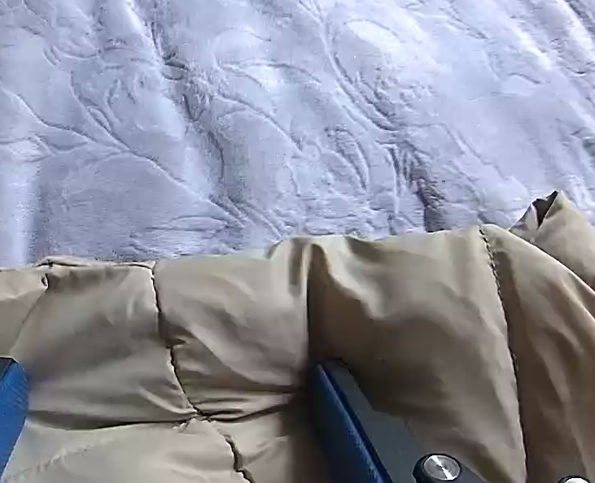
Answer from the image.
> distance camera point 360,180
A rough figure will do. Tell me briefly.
Point 360,180 appears at a camera distance of 22 cm.
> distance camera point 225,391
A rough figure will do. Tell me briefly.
Point 225,391 appears at a camera distance of 12 cm.
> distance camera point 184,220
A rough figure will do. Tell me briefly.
Point 184,220 appears at a camera distance of 20 cm.
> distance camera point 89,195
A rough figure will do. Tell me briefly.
Point 89,195 appears at a camera distance of 19 cm.
